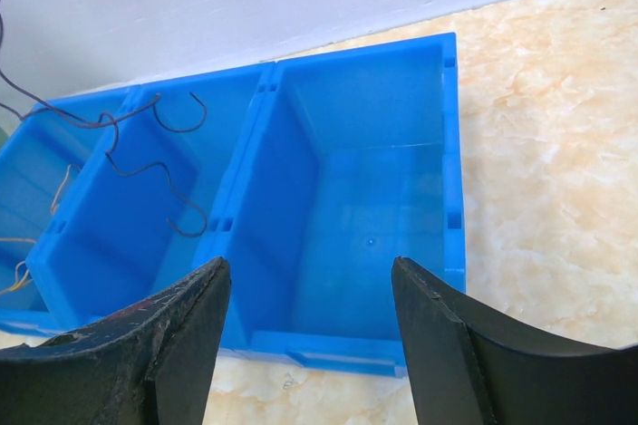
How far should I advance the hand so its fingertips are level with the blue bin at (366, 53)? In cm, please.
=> Around 22.3 centimetres forward.
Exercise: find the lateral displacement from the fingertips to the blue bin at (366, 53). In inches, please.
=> Probably 1.6 inches right.
